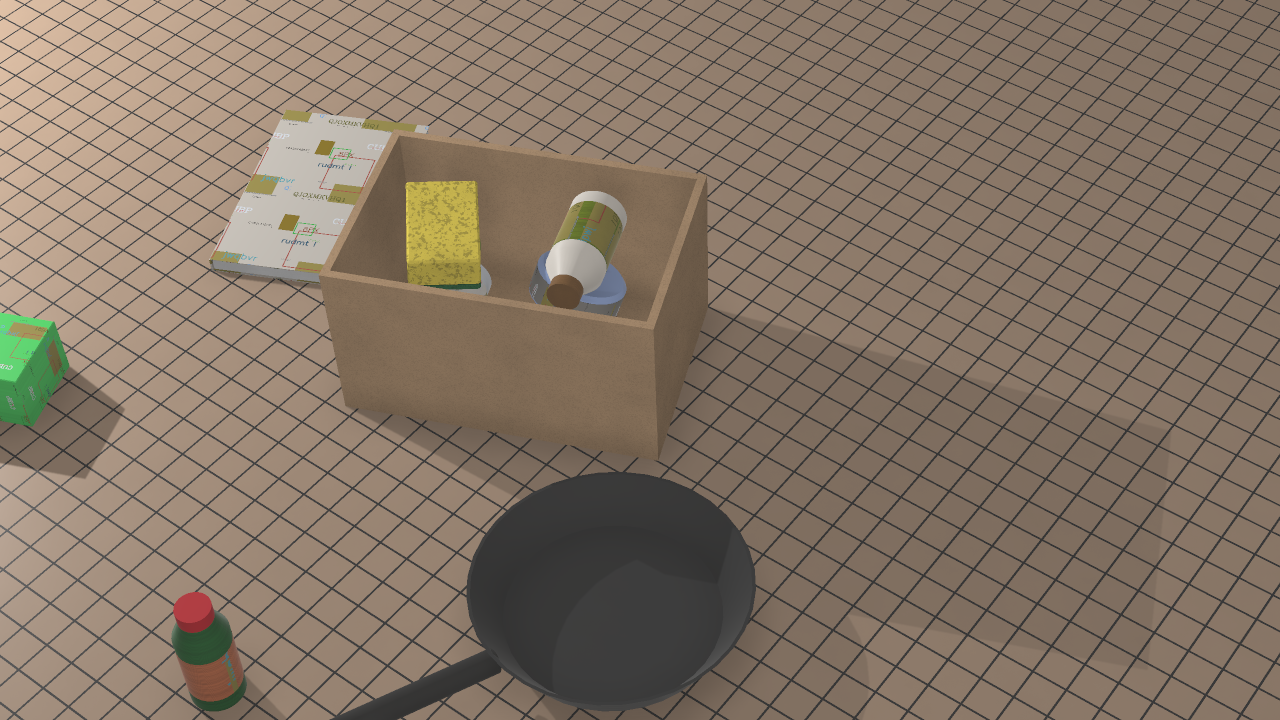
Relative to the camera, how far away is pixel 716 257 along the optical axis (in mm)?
1986

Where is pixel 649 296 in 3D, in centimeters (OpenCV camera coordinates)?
(0.9, -6.1, 193.8)

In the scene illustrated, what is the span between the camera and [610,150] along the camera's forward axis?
2.102m

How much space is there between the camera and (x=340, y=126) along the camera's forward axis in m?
2.118

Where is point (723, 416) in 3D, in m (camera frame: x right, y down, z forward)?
(0.077, 0.052, 1.842)

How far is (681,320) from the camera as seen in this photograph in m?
1.808

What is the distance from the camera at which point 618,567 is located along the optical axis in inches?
67.77

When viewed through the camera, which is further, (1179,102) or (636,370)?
(1179,102)

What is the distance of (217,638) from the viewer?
5.198 ft

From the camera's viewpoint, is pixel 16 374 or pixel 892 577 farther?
pixel 16 374

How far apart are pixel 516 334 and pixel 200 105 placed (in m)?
0.629

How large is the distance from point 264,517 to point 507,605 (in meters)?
0.244

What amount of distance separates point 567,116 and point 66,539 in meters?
0.707

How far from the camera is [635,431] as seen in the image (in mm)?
1786

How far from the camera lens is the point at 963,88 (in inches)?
84.80

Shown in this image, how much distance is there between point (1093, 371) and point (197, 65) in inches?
40.77

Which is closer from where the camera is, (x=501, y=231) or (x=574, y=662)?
(x=574, y=662)
